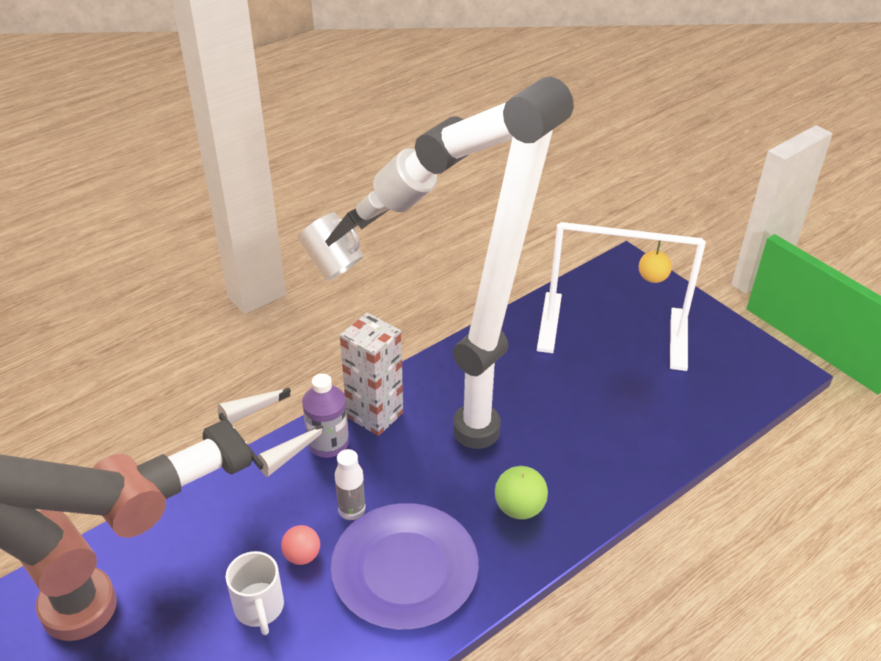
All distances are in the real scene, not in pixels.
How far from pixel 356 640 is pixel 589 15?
11.648 feet

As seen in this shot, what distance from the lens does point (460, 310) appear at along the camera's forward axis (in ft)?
9.56

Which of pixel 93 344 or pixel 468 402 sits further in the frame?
pixel 93 344

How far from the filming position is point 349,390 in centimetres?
160.7

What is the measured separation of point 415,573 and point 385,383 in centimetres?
31.3

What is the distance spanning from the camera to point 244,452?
1.41 m

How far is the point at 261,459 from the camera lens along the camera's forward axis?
1410 mm

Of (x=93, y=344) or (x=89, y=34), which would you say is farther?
(x=89, y=34)

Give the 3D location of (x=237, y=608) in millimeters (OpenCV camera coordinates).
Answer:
(-283, 387, 1351)

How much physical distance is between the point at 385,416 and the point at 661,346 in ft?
1.79

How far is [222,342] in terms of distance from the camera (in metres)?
2.80

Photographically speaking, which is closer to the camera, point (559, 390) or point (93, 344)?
point (559, 390)

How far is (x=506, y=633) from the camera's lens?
2.13 meters

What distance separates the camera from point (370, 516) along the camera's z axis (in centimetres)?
149.4

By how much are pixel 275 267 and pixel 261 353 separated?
27.0 centimetres

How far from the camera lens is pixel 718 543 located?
2.31 metres

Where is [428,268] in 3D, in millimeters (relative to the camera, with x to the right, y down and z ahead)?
(-38, -196, 3060)
